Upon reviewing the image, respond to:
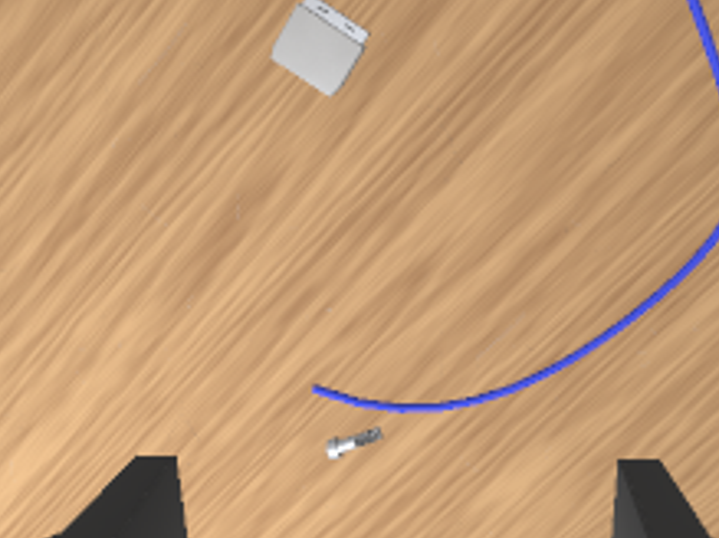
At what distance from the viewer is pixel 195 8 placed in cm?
33.5

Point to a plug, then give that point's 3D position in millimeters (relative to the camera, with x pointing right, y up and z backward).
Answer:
[320,44], at (-15, 112, -319)

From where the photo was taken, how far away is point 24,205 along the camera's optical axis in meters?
0.390

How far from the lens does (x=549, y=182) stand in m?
0.335

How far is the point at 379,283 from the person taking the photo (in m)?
0.373

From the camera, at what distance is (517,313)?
0.365 m

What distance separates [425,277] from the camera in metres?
0.367

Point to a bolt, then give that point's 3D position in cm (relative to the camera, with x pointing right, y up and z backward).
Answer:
[356,441], at (0.4, -10.2, -40.2)

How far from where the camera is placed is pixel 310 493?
0.432 meters

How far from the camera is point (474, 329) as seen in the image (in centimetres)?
37.3
